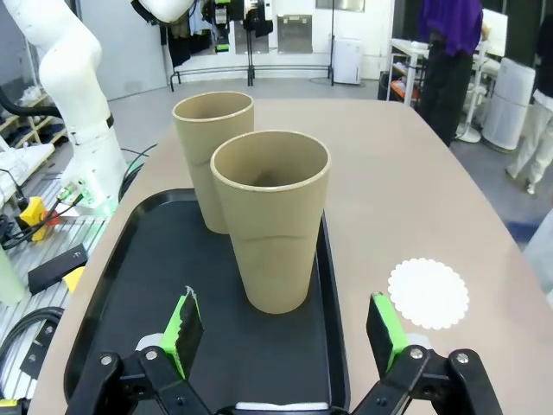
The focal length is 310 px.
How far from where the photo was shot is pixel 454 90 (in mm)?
1705

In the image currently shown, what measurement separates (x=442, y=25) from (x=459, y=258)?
6.173 feet

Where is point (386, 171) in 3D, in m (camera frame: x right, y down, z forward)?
(0.175, -0.074, 0.496)

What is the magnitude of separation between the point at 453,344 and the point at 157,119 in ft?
10.215

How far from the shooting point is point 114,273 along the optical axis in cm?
33.2

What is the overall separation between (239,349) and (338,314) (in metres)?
0.097

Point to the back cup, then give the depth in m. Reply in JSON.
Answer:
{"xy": [200, 156], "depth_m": 0.307}

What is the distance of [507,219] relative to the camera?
1.652 meters

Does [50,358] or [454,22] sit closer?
[50,358]

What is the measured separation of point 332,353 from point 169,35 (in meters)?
3.836

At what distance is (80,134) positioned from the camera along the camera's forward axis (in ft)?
1.827

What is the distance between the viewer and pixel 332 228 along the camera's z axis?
1.297 ft

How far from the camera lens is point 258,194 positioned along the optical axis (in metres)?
0.191

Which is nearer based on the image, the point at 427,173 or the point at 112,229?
the point at 112,229

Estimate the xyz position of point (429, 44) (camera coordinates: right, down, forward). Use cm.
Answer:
(103.9, -119.7, 179.3)

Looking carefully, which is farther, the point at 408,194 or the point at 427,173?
the point at 427,173

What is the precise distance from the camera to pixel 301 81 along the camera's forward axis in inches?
142.65

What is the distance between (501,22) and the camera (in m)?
1.817
